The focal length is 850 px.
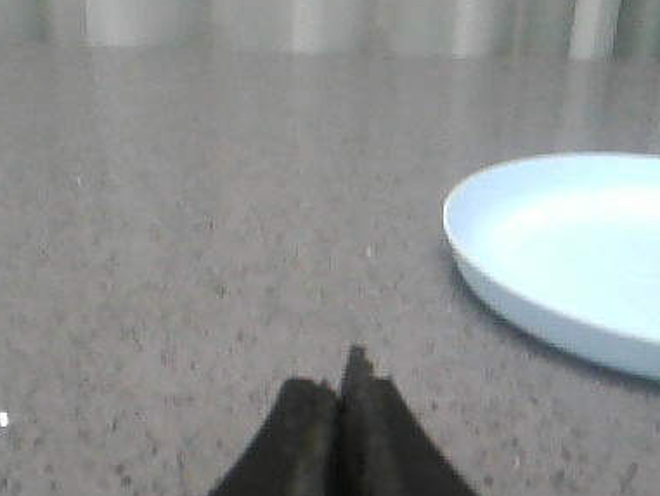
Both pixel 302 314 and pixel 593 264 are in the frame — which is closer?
pixel 302 314

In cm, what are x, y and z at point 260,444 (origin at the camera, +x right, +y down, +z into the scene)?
(-0.8, 2.3, 9.8)

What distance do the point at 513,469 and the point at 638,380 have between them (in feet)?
0.226

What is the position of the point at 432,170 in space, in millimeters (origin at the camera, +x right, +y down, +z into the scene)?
(57, -43, 470)

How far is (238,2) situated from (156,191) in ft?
1.162

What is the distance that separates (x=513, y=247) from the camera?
0.375m

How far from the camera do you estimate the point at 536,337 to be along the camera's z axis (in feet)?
0.985

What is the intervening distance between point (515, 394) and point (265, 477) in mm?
195

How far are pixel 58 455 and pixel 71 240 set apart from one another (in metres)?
0.149

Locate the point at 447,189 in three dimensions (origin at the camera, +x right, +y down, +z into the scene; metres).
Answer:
(0.062, -0.030, 0.442)

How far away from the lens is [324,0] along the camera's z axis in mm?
717

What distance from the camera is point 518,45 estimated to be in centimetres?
74.9

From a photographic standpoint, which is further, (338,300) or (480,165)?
(480,165)

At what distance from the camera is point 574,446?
0.248 m

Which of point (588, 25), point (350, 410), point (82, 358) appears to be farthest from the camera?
point (588, 25)

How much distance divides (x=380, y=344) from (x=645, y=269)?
0.132 meters

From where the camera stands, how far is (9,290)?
0.329 m

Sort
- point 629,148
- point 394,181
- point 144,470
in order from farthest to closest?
1. point 629,148
2. point 394,181
3. point 144,470

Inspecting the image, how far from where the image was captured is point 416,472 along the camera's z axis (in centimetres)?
9.1

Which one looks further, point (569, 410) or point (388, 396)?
point (569, 410)

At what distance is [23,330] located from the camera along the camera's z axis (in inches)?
11.88

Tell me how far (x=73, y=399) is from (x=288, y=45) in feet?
1.711

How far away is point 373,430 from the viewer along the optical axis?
0.100m
